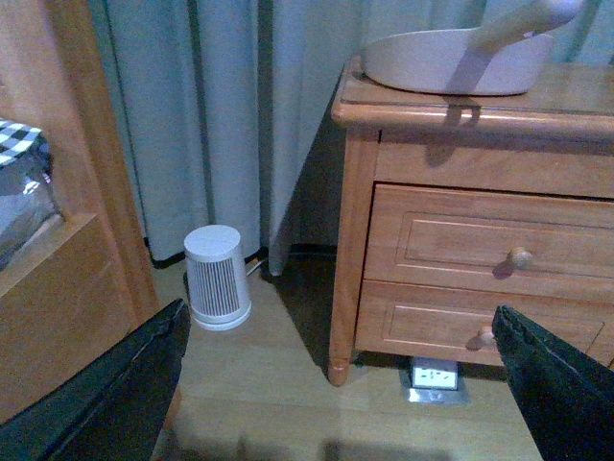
Input: Estimate the small white ribbed cylinder's real width, not how big it looks in the image.
A. 120 mm B. 81 mm C. 180 mm D. 268 mm
Output: A
Input: Give the true size of the small white ribbed cylinder along its longest axis.
A. 461 mm B. 221 mm
Output: B
Input: Which lies at the greater depth: the dustpan or the floor socket?
A. the dustpan B. the floor socket
Output: B
